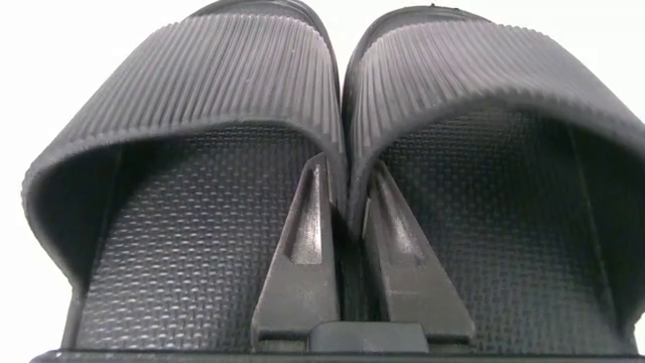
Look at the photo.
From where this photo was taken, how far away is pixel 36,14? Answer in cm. The camera's distance to pixel 36,14 comes out to 30 cm.
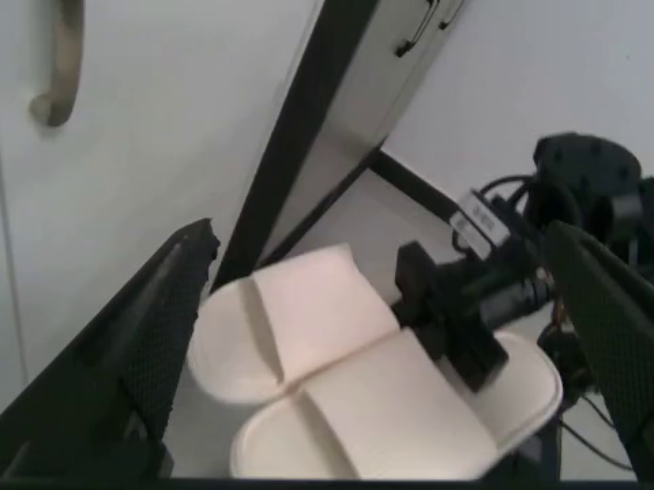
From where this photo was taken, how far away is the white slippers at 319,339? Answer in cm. The camera's distance to the white slippers at 319,339 comes out to 30 cm.
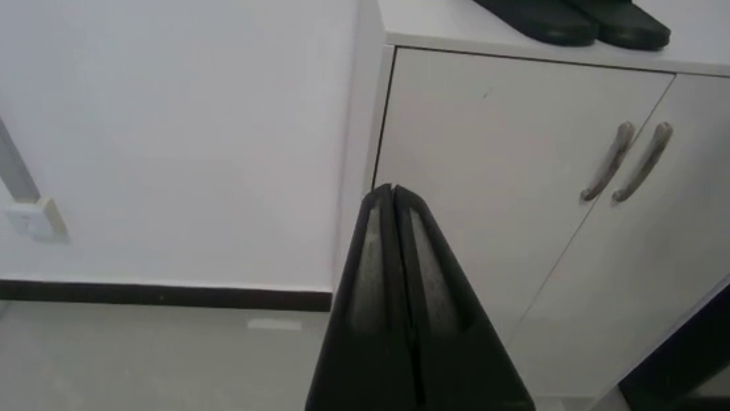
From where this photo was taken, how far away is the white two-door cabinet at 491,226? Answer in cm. The camera's distance to the white two-door cabinet at 491,226 comes out to 53 cm.
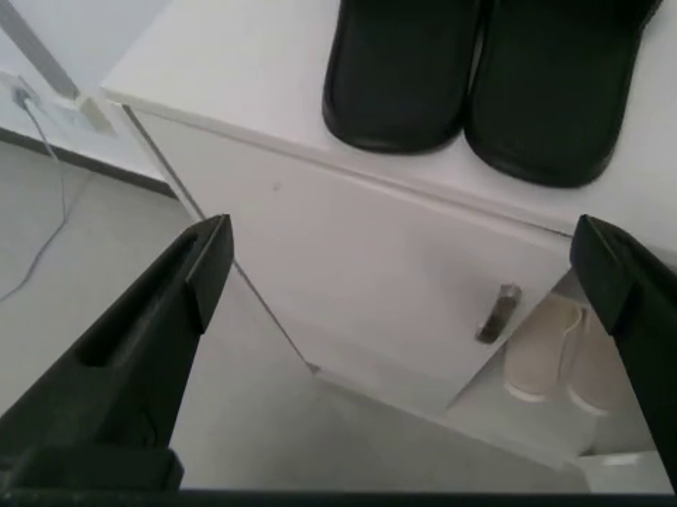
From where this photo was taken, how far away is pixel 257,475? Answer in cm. The camera's distance to pixel 257,475 comes out to 98 cm.
